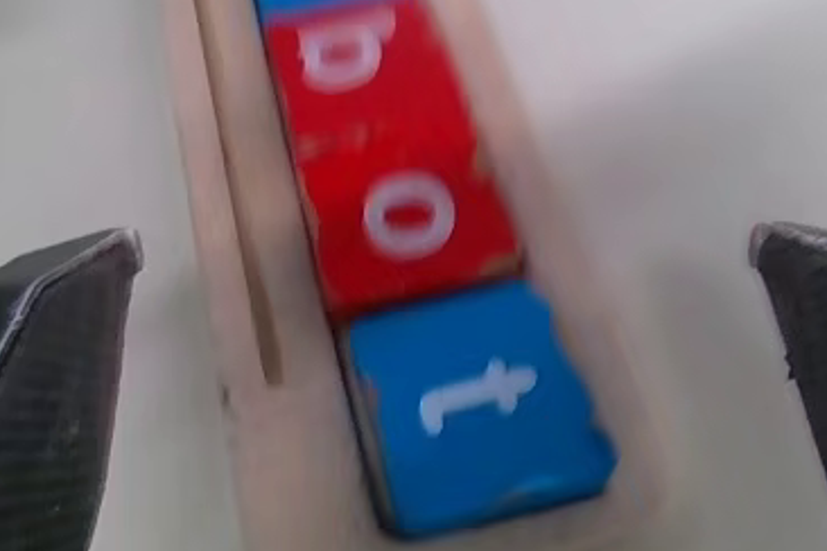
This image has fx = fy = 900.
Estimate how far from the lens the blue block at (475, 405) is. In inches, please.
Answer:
It's roughly 4.5 in from the lens.
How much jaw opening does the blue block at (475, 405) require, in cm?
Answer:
Around 2.8 cm across.
